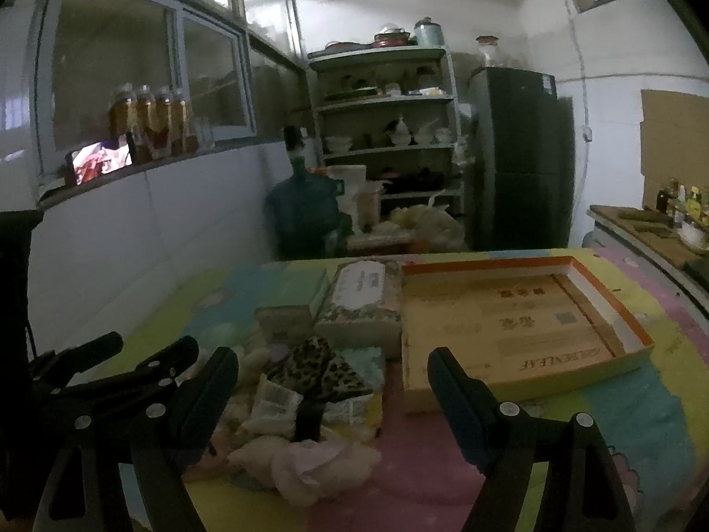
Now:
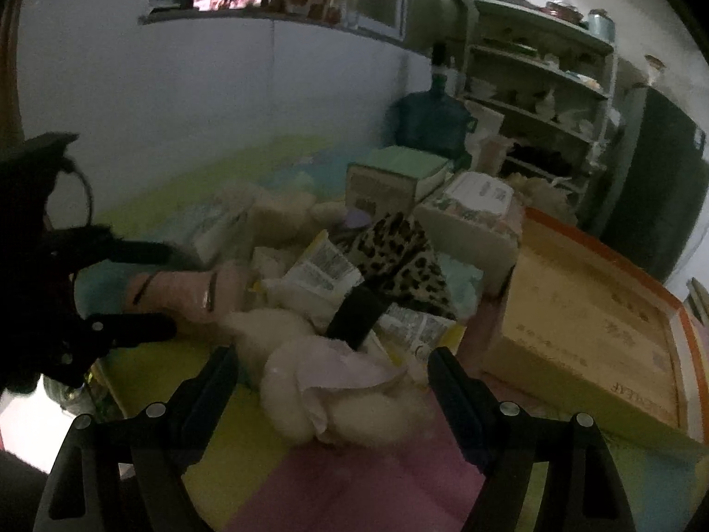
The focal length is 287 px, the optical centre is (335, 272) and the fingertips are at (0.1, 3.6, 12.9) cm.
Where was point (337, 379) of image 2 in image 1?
[313, 462]
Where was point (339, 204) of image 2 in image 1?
[262, 349]
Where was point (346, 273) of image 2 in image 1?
[290, 398]
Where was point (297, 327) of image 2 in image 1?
[276, 443]
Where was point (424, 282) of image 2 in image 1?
[341, 379]
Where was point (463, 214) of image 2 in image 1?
[349, 317]
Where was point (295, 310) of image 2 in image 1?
[269, 433]
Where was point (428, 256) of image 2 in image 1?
[336, 361]
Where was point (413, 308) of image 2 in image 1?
[341, 399]
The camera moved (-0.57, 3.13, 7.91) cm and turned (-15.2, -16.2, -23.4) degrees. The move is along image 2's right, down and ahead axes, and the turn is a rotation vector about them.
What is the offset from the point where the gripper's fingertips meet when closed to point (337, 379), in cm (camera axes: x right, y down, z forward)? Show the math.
Match in image 1: (313, 462)
Lens distortion: too large to triangulate
Depth ≈ 10.5 cm
Right of the camera ≈ 0.1 cm
Down from the camera ≈ 4.1 cm
From the fingertips = (right, down, depth) − fingertips = (0.1, 4.1, 10.5) − (0.1, 3.6, 12.9) = (0.0, 0.5, -2.4) cm
Between the fingers? yes
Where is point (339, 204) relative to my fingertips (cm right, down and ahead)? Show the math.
Match in image 1: (262, 349)
Lens distortion: too large to triangulate
Depth ≈ 19.7 cm
Right of the camera = (x − centre x) × depth ÷ focal length = (339 − 335) × 19.7 ÷ 287 = 0.3 cm
Down from the camera = (y − centre y) × depth ÷ focal length = (204 − 272) × 19.7 ÷ 287 = -4.7 cm
From the fingertips = (right, down, depth) − fingertips = (0.3, -4.7, 19.7) − (0.1, 3.6, 12.9) = (0.2, -8.3, 6.8) cm
Between the fingers? no
